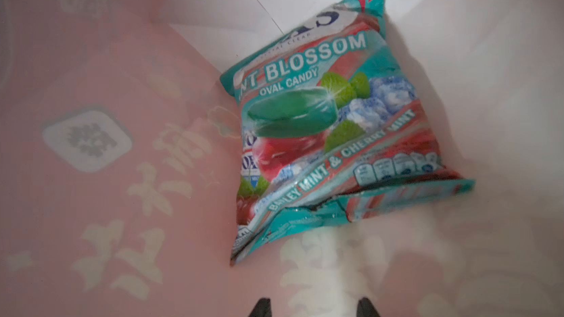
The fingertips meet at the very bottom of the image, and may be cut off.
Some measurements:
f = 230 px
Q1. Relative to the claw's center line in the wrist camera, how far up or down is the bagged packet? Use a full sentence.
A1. To line the gripper up with the bagged packet in its own frame, it must move 43mm up.

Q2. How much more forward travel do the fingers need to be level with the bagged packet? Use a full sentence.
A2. Counting only the direction the gripper points, the bagged packet is ahead of the jaw tips by 55mm.

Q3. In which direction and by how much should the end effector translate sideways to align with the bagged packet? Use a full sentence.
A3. The lateral move that lines the hand up with the bagged packet is 17mm to the right.

